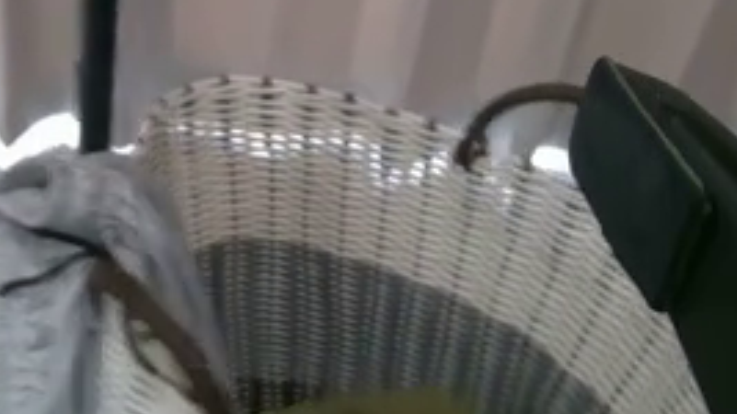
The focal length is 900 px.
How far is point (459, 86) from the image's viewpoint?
1.328 metres

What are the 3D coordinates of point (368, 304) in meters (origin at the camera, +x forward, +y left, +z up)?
(0.767, 0.002, -0.079)

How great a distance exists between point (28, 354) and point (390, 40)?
0.892 metres

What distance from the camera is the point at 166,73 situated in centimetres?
125.2

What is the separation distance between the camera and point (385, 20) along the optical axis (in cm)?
126.6

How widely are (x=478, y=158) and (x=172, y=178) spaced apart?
0.227 m

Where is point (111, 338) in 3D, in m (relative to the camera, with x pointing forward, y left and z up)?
(0.458, 0.132, -0.068)

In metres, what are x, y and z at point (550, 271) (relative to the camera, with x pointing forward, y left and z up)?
(0.671, -0.123, -0.043)

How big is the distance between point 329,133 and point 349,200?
0.057m

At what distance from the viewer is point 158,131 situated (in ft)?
2.120

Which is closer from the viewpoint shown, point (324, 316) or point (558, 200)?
point (558, 200)

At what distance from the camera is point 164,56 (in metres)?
1.235

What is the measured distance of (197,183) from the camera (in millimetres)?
714

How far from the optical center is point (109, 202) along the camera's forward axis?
448 mm

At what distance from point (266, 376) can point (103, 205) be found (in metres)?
0.412

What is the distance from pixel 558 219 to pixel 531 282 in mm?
62

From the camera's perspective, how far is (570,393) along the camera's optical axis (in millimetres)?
687

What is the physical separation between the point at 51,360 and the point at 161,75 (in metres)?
0.828

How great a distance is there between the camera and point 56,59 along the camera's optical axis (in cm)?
119.4
